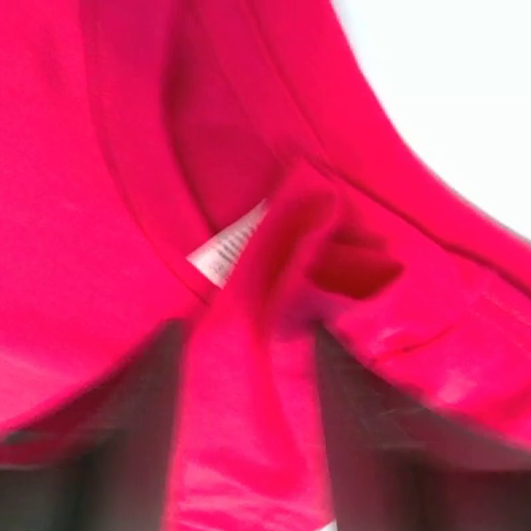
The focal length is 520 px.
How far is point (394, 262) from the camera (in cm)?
17.5
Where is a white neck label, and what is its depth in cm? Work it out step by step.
Location: (227, 248)
Edges: (203, 274), (269, 208)
Span in the image = √((269 − 203)² + (274 − 208)²) = 93 px
Actual span ≈ 3.2 cm
Distance from the camera = focal length × actual span / span in the image = 520 × 3.2 / 93 = 17.9 cm
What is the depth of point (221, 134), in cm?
16.3
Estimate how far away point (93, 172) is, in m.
0.169
